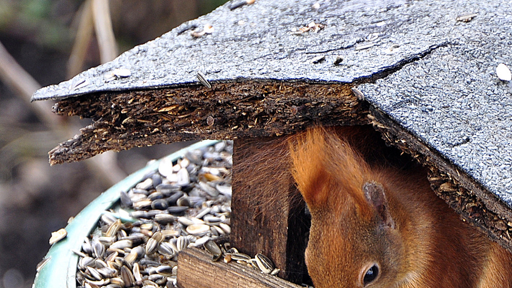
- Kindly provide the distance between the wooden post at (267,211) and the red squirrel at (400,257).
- Just about 7.8cm.
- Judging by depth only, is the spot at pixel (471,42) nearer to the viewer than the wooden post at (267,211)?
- Yes
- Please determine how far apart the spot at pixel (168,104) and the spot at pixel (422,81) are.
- Best guess: 11.8cm.
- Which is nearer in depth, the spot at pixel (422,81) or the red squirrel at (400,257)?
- The spot at pixel (422,81), I think.
